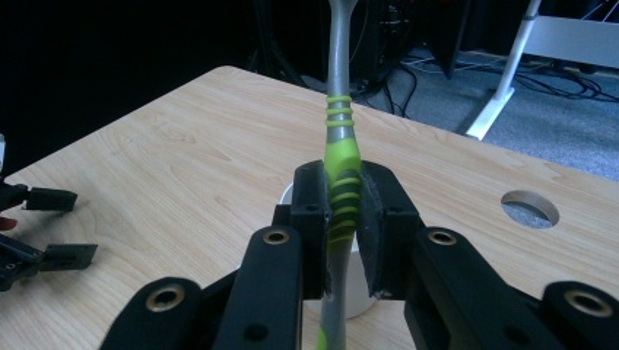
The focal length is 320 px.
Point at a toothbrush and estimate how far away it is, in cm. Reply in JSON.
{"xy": [342, 156], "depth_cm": 9.6}
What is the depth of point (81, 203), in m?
0.372
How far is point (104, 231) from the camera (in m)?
0.339
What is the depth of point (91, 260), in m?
0.303
